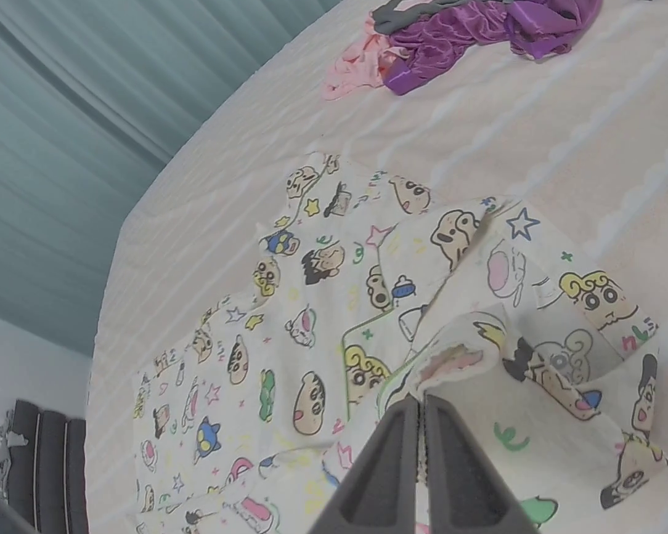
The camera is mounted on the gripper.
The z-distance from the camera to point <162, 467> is 37.7 centimeters.
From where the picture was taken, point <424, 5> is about 35.4 centimeters away.
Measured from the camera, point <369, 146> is 36.5 centimeters away.
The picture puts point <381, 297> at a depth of 25.6 centimeters.
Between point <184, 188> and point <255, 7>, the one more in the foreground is point <184, 188>.
